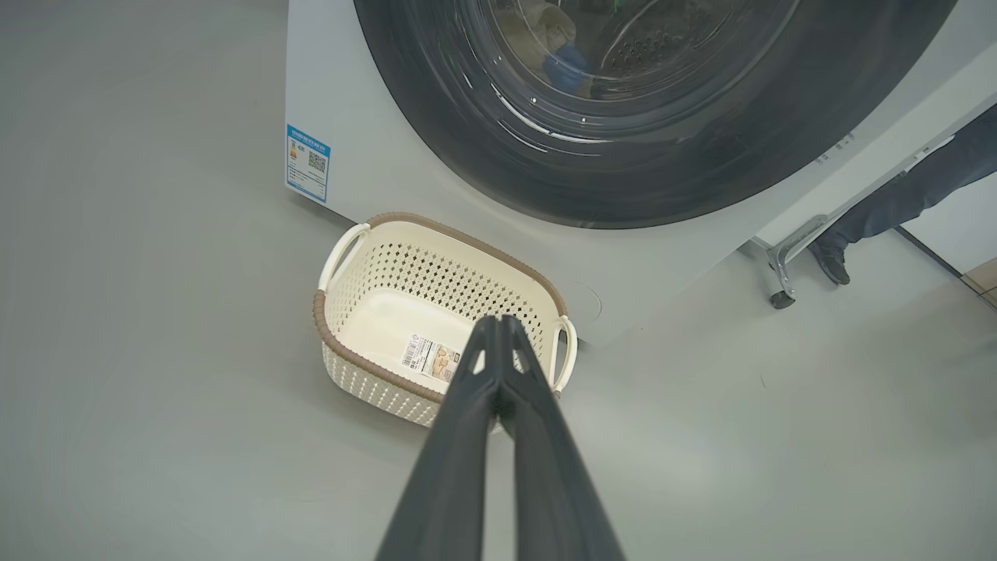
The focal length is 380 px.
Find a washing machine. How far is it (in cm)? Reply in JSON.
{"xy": [607, 131], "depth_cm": 42.3}
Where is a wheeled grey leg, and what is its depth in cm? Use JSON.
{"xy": [790, 246], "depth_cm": 118.1}
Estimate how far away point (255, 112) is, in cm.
71.4
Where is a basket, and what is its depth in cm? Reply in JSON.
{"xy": [413, 279], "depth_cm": 57.8}
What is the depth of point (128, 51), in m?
0.67
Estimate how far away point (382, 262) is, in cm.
54.5
